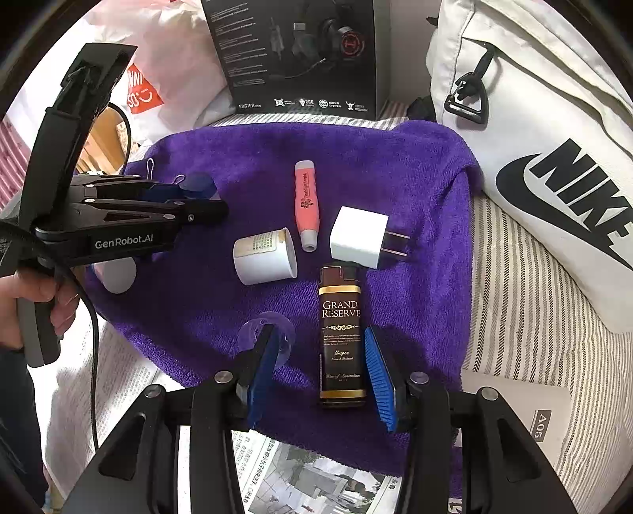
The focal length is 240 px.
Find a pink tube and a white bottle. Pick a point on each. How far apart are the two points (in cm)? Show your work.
Pink tube: pixel (307, 202), depth: about 16.3 cm
White bottle: pixel (263, 257), depth: about 12.8 cm
Difference across the image: about 4.5 cm
Depth difference = 16.3 - 12.8 = 3.5 cm
Distance = sqrt(difference across the image^2 + depth difference^2) = sqrt(4.5^2 + 3.5^2) = 5.7 cm
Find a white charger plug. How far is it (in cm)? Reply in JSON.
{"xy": [358, 237], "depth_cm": 12.9}
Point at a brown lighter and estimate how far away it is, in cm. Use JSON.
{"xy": [340, 336], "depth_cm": 11.9}
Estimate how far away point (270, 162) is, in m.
0.208
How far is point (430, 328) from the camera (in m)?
0.114
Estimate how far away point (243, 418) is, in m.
0.063
